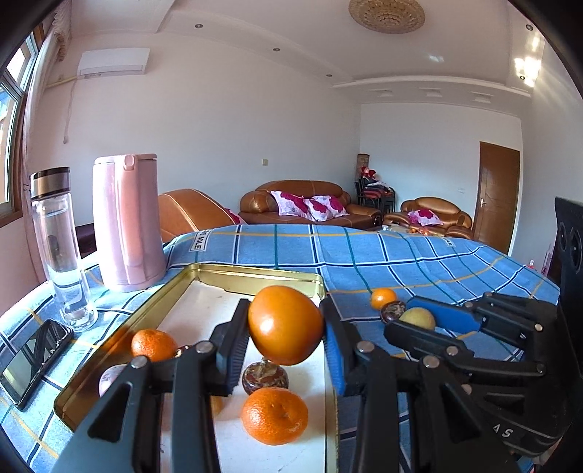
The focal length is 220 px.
Operator: Depth reading at the spot at pixel [345, 148] (centimeters)?
Robot: ~397 centimeters
Operator: I need the actual distance from the spot at pixel [251, 213] to the spot at pixel [349, 329], not the on-screen one. Use centimeters.
Robot: ~261 centimeters
Operator: which one closer to camera, the spot at pixel [394, 90] or the spot at pixel [355, 161]?
Robot: the spot at pixel [394, 90]
Operator: Say whether the spot at pixel [251, 213] is located less than 500 centimeters from the camera that shot this. (yes/no)
Robot: yes
